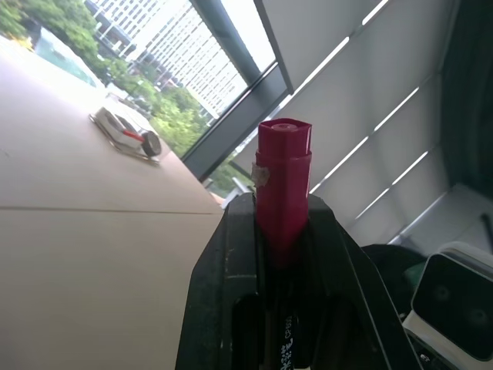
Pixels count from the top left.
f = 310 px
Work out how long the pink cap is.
3.4 cm
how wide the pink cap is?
1.2 cm
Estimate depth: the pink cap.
6.6 cm
